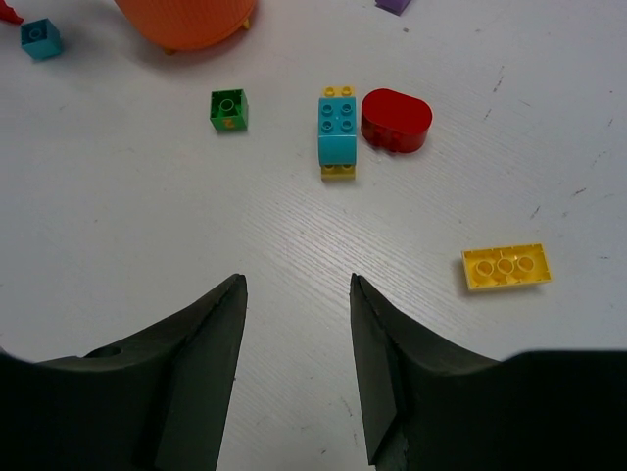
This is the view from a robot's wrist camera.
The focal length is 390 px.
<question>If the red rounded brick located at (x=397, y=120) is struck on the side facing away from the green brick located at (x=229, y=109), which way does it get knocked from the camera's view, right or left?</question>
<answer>Left.</answer>
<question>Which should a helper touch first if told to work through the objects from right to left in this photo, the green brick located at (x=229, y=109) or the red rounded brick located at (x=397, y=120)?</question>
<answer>The red rounded brick.</answer>
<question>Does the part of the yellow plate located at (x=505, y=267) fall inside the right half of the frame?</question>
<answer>Yes.</answer>
